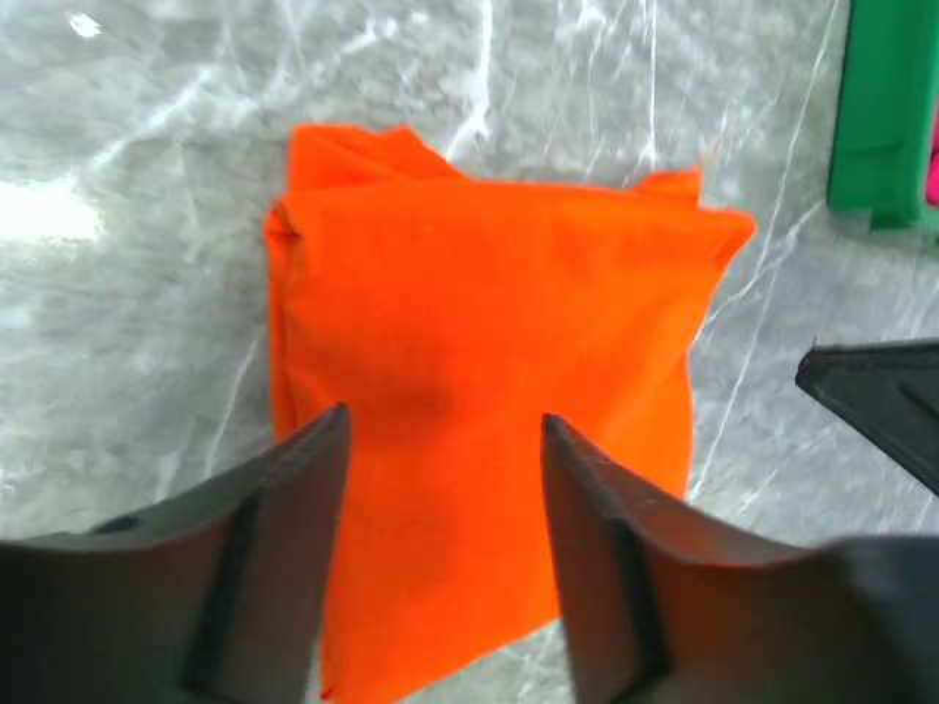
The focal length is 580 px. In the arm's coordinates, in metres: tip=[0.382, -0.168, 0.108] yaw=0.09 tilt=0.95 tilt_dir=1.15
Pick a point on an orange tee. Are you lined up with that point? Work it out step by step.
Orange tee: at (458, 307)
Spot straight below the gripper: (341, 388)
Error right in the image ≈ 0.043 m
Error up in the image ≈ 0.029 m
Image right, in the arm's axes = (cos(yaw), sin(yaw)) = (cos(0.09), sin(0.09)) = (0.996, 0.090)
Image up, in the arm's axes = (-sin(yaw), cos(yaw)) = (-0.090, 0.996)
Move = error right · image right + error up · image up = 0.043 · (0.996, 0.090) + 0.029 · (-0.090, 0.996) = (0.040, 0.033) m
New position = tip + move = (0.382, -0.168) + (0.040, 0.033) = (0.422, -0.135) m
Length of the move = √(0.040² + 0.033²) = 0.052 m
Lined up (within 0.02 m)? 0.052 ≥ 0.02, so no
